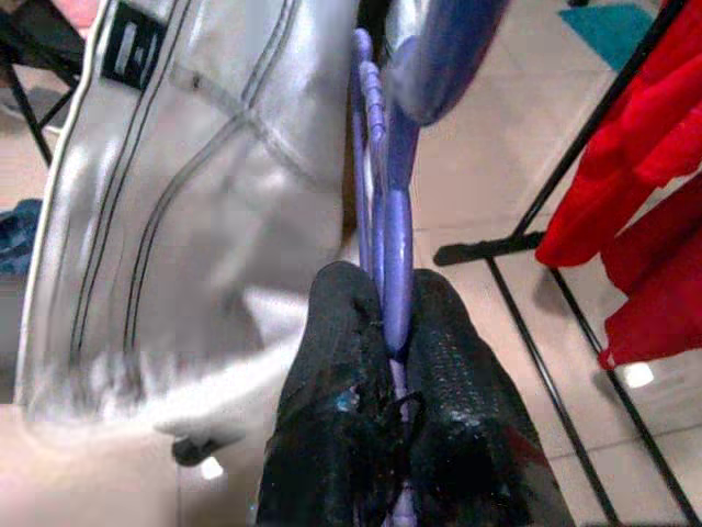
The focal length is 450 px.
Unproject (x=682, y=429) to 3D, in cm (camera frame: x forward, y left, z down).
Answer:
(79.7, -59.6, 30.6)

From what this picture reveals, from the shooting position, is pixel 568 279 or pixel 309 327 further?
pixel 568 279

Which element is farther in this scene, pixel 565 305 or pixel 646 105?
pixel 565 305

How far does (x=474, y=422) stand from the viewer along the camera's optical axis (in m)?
0.058

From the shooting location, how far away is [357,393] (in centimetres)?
6.1

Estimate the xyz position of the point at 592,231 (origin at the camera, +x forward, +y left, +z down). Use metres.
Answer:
(0.688, -0.376, -0.044)

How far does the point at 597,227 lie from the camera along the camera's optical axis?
678 mm

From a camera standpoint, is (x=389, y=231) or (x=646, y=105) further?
(x=646, y=105)

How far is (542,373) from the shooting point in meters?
0.827

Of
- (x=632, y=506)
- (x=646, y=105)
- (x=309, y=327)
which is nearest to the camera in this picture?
(x=309, y=327)

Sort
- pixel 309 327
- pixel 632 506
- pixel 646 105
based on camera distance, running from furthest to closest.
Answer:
pixel 632 506
pixel 646 105
pixel 309 327

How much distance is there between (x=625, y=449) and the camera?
2.524 ft

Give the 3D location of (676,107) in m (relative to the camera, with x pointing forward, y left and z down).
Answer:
(0.495, -0.364, -0.171)

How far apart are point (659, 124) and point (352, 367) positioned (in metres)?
0.607

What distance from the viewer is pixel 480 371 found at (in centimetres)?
6.5

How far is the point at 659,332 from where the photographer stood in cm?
60.1

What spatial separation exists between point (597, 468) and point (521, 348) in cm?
22.8

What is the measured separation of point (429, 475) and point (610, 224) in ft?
2.354

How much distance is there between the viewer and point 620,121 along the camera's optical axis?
0.569 meters

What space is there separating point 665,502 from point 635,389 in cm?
18.6

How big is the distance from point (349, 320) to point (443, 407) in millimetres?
20

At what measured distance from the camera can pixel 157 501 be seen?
28.88 inches

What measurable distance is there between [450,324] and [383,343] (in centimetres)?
1.1
